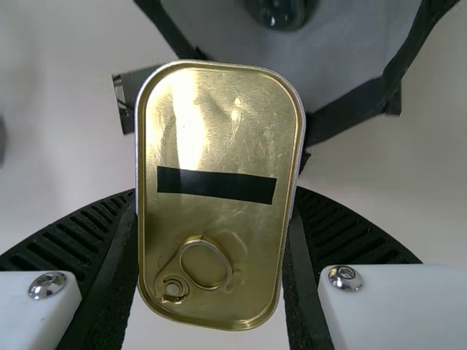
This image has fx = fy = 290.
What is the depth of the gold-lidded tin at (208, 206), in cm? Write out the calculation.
Real span ≈ 9.3 cm
Opposite edges: (194, 324), (226, 64)
Span in the image = √((226 - 194)² + (324 - 64)²) = 262 px
Depth = focal length · real span / span in the image = 290 · 9.3 / 262 = 10.3 cm
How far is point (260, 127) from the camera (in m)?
0.09
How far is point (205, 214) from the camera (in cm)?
9.9
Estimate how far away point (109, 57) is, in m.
0.32
